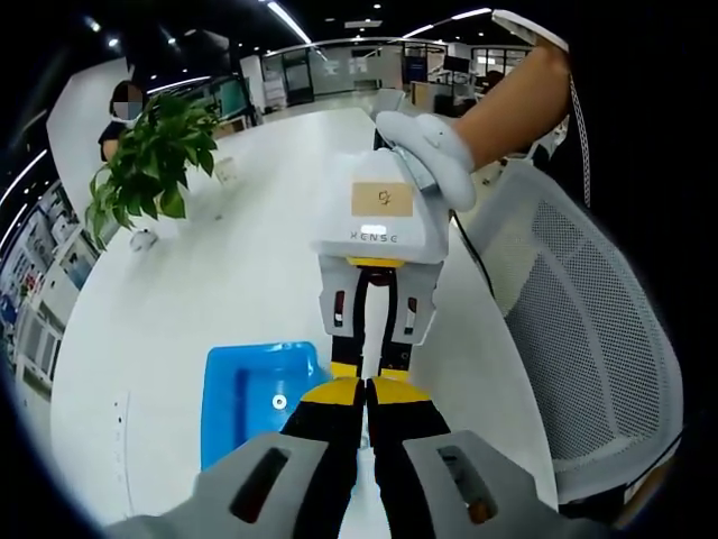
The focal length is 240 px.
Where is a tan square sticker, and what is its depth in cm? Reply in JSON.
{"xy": [373, 199], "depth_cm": 9.4}
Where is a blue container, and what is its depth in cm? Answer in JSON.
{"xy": [255, 384], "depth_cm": 22.6}
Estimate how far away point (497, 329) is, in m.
0.254
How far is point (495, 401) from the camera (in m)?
0.197
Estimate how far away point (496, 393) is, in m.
0.202
